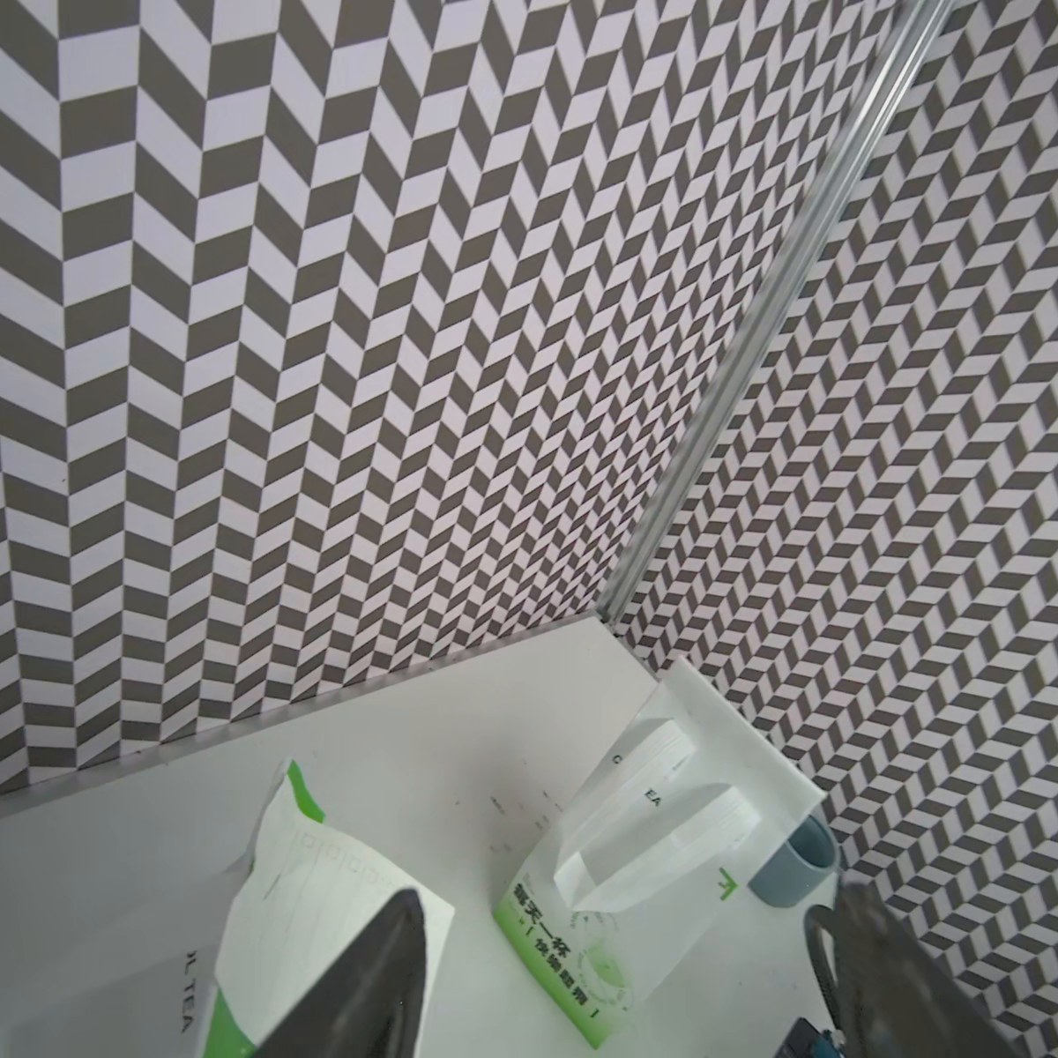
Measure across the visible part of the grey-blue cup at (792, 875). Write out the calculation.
Real span ≈ 9.2 cm
Opposite edges: (766, 902), (833, 835)
Apparent span = √((833 − 766)² + (902 − 835)²) = 95 px
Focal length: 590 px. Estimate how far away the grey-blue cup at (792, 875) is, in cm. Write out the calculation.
Distance = focal length × real span ÷ apparent span = 590 × 9.2 ÷ 95 = 57.1 cm
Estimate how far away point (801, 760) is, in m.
0.760
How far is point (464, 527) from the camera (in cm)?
56.9
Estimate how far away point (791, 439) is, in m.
0.703
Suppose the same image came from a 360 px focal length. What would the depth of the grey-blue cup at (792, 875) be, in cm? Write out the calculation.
Distance = focal length × real span ÷ apparent span = 360 × 9.2 ÷ 95 = 34.9 cm
